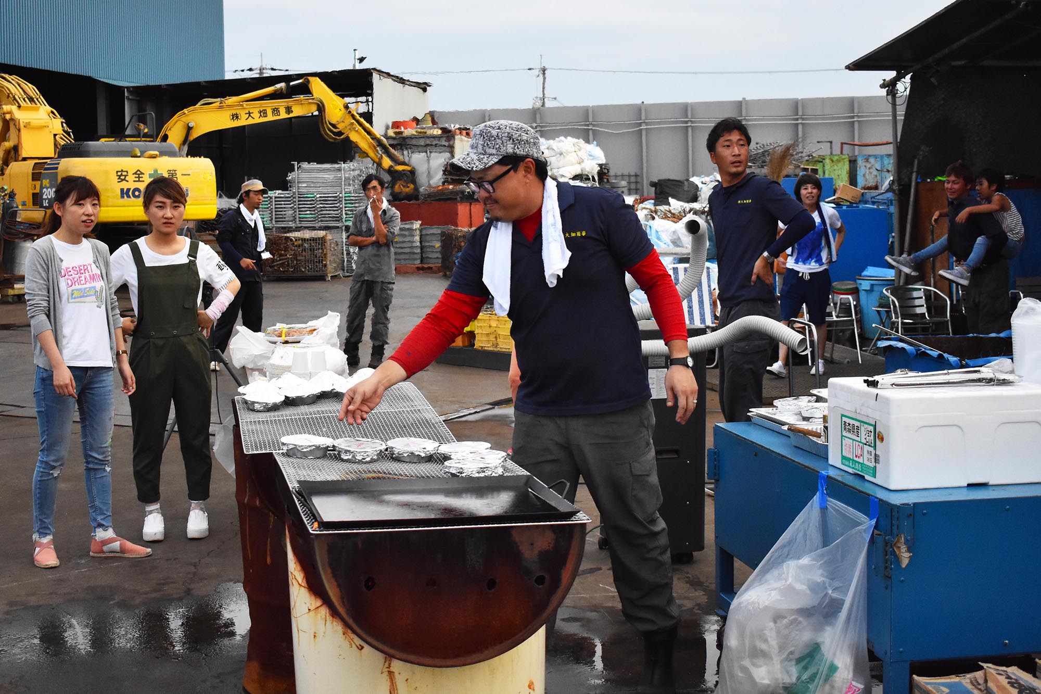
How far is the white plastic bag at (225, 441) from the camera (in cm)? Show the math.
Opposite edges: (233, 414), (233, 477)
True span ≈ 29.7 cm
Apparent span = 477 - 414 = 63 px
Focal length ≈ 1000 px
Distance = focal length * true span / apparent span = 1000 * 29.7 / 63 = 471.4 cm
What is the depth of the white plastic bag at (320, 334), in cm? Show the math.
Opposite edges: (299, 342), (339, 342)
True span ≈ 25.1 cm
Apparent span = 339 - 299 = 40 px
Distance = focal length * true span / apparent span = 1000 * 25.1 / 40 = 627.5 cm
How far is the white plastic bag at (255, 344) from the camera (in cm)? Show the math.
Opposite edges: (228, 345), (277, 345)
True span ≈ 28.7 cm
Apparent span = 277 - 228 = 49 px
Distance = focal length * true span / apparent span = 1000 * 28.7 / 49 = 585.7 cm
